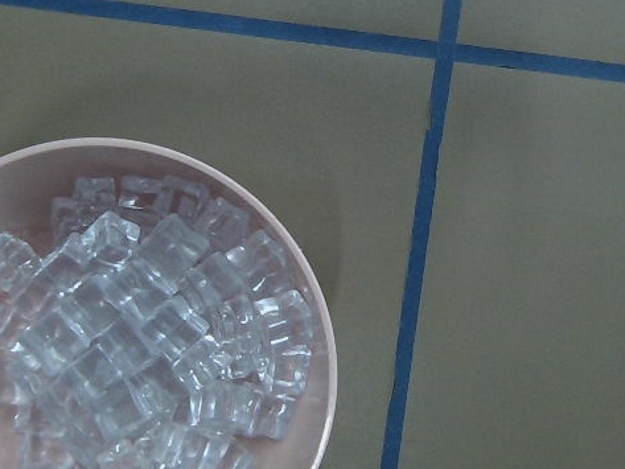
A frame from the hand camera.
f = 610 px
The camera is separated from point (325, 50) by 34.6 centimeters.
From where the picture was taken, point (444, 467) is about 36.2 centimeters away.
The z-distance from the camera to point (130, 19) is 34.8 centimeters.
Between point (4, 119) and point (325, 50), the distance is 18.8 centimeters.
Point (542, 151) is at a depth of 34.7 centimeters.
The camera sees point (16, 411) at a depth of 32.4 centimeters.
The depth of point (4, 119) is 35.5 centimeters.
